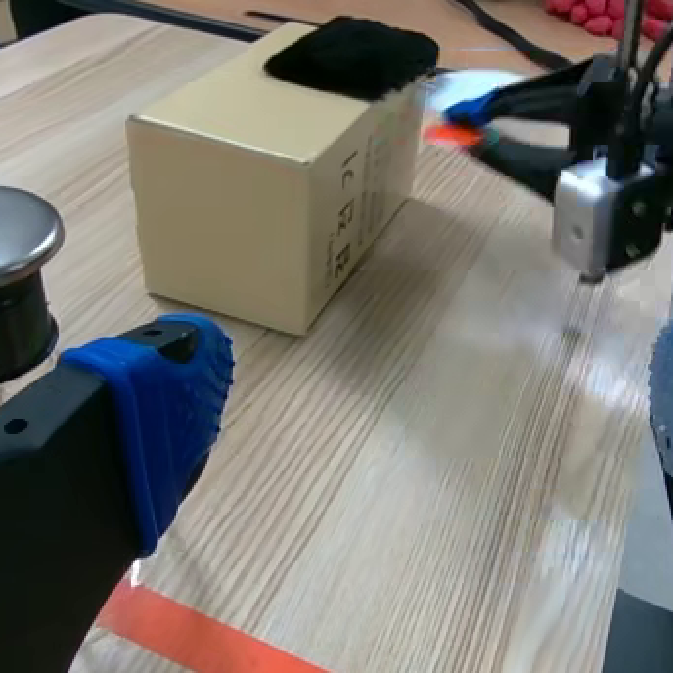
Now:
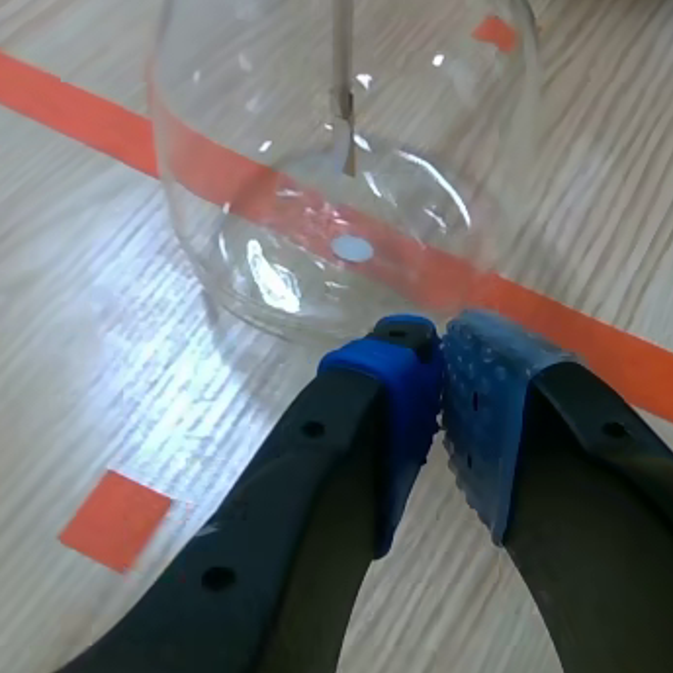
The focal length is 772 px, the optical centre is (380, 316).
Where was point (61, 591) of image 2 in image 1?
out of view
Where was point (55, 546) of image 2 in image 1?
out of view
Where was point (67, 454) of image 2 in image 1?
out of view
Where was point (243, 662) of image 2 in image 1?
on the gripper
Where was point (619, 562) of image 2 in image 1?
on the gripper
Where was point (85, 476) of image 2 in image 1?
out of view
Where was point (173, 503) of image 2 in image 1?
out of view
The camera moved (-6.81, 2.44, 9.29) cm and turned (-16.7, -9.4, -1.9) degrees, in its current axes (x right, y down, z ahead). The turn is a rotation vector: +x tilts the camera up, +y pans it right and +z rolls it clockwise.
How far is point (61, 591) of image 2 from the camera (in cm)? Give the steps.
In image 1: out of view, so can't triangulate
Depth: about 17.1 cm
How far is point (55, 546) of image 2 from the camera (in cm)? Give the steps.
In image 1: out of view, so can't triangulate
Depth: about 17.7 cm
